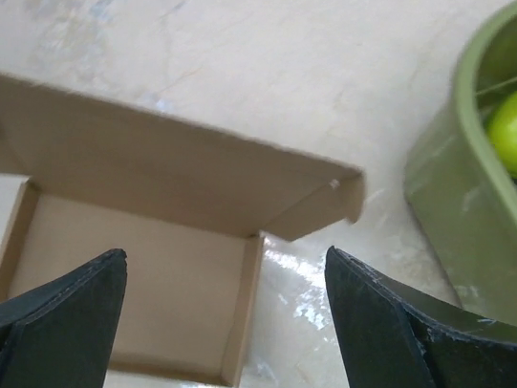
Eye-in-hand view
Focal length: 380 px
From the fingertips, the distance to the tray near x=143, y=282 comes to 0.210m.
